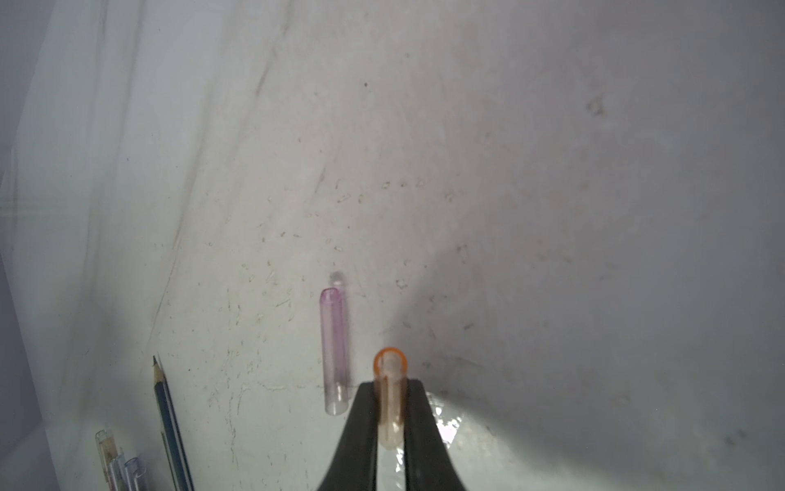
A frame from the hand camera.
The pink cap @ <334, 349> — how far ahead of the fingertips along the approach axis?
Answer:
0.021 m
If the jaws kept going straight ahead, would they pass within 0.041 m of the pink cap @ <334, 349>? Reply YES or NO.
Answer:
YES
